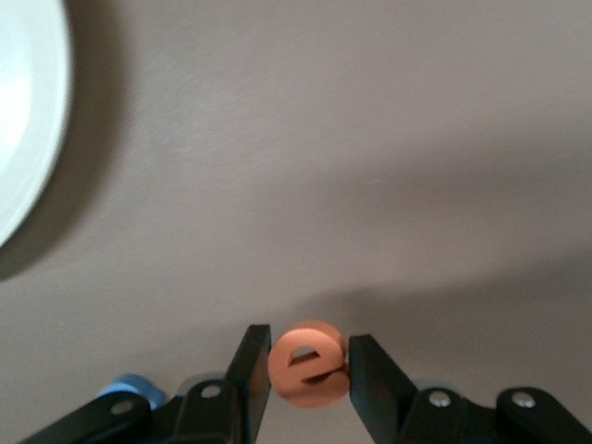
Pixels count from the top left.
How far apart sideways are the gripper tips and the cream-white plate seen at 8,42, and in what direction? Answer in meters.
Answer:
left by 0.130 meters
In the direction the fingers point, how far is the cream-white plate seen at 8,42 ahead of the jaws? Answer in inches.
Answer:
approximately 2.0 inches
